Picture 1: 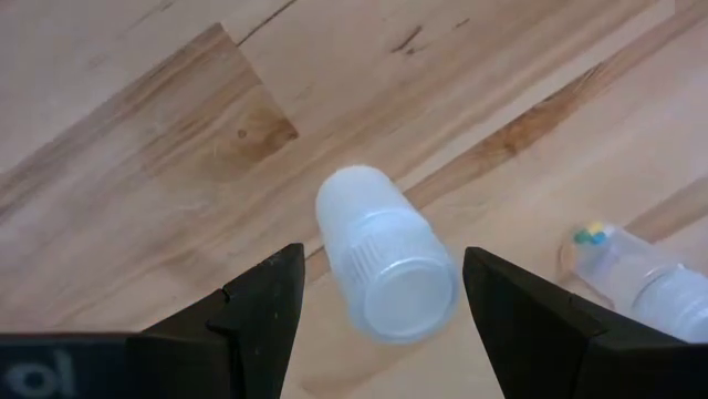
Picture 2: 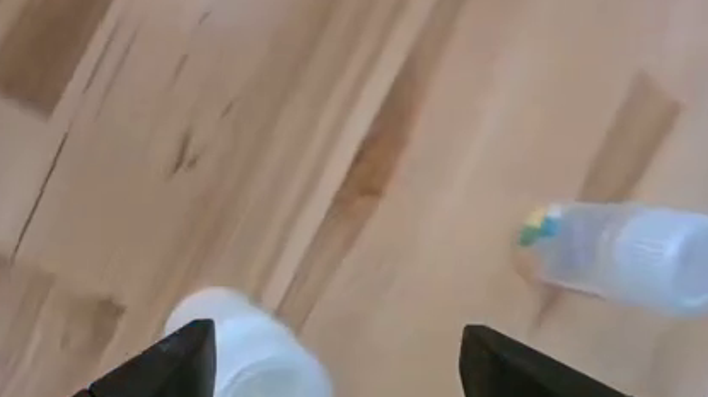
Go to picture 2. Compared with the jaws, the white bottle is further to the right in the image.
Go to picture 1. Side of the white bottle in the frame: right.
